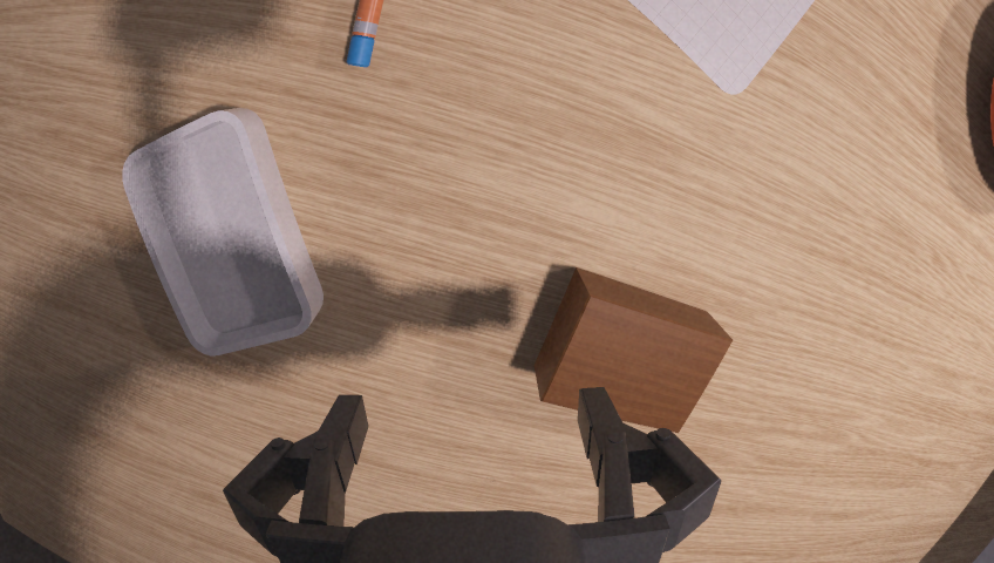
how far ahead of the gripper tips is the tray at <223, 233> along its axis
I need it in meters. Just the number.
0.074
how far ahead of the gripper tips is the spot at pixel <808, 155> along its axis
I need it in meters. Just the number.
0.080
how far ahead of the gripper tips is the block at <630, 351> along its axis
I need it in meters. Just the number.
0.045
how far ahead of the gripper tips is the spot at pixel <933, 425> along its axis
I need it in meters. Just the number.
0.081
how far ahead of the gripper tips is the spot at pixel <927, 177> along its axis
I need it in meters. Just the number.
0.081
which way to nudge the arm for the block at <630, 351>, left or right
right
